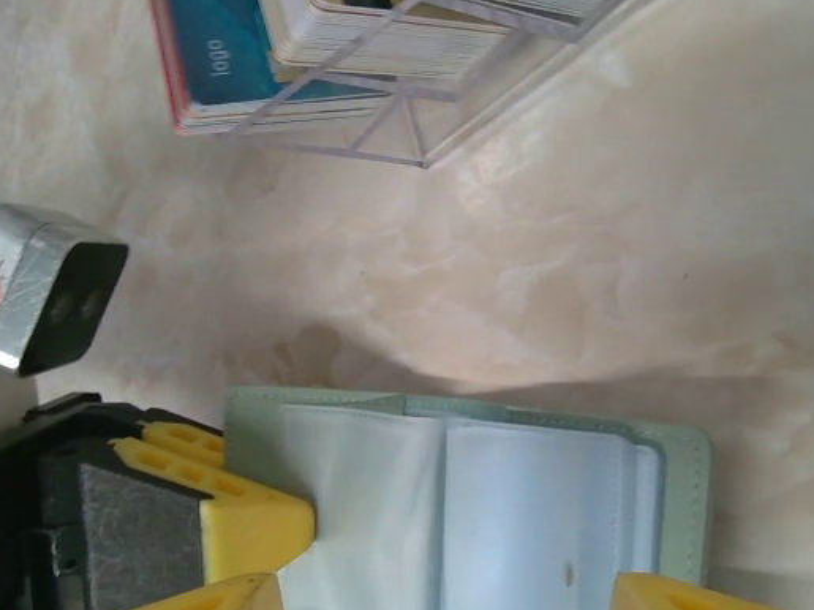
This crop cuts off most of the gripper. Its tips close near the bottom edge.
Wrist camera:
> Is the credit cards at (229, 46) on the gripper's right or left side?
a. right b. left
b. left
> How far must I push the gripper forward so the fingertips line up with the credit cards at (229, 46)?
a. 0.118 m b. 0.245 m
a. 0.118 m
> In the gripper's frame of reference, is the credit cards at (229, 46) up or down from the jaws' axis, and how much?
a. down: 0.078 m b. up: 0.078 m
b. up: 0.078 m
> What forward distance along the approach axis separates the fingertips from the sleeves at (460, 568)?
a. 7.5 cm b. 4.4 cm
a. 7.5 cm
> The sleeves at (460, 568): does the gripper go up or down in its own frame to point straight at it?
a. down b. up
a. down
